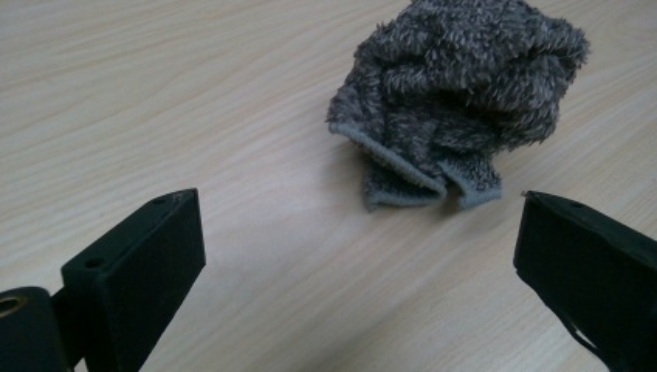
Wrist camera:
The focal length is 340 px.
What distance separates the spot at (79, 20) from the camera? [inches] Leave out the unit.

9.1

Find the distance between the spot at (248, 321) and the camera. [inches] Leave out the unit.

5.5

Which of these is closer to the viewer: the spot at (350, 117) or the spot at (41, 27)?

spot at (350, 117)

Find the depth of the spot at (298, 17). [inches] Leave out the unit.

9.8

